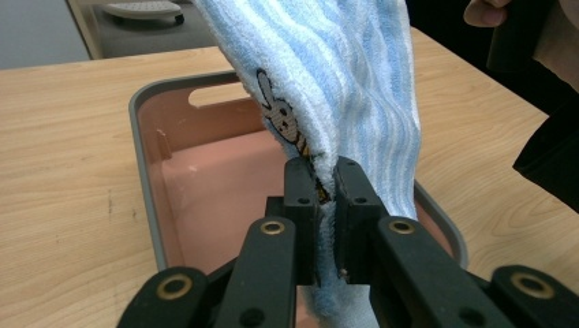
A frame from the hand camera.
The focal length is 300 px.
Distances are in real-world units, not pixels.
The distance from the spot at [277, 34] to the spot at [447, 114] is 44 centimeters.
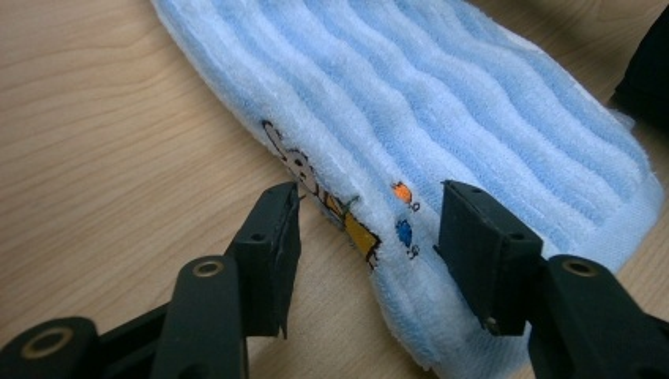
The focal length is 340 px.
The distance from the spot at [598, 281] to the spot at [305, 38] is 12 centimeters.
